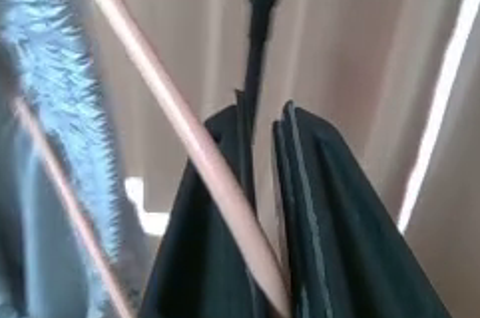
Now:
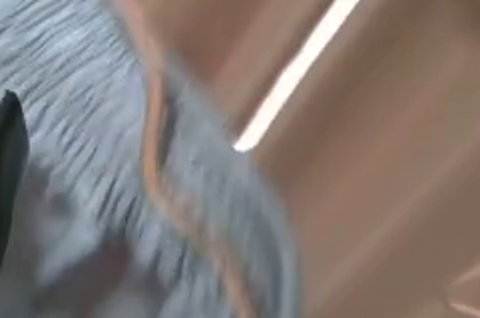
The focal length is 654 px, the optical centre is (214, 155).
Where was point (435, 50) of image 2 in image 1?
out of view
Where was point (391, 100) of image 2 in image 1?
out of view
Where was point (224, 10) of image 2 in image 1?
[368, 14]
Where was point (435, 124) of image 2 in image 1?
out of view
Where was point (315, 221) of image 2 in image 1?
out of view
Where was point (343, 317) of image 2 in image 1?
out of view
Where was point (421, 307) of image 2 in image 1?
out of view
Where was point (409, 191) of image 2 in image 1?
out of view
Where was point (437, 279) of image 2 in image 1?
out of view
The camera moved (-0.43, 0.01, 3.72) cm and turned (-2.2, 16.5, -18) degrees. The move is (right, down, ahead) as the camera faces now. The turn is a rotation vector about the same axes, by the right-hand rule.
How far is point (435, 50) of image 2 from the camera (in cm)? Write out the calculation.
Match in image 1: out of view, so can't triangulate
Depth ≈ 63.7 cm
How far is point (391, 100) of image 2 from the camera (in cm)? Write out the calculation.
Match in image 1: out of view, so can't triangulate
Depth ≈ 68.3 cm
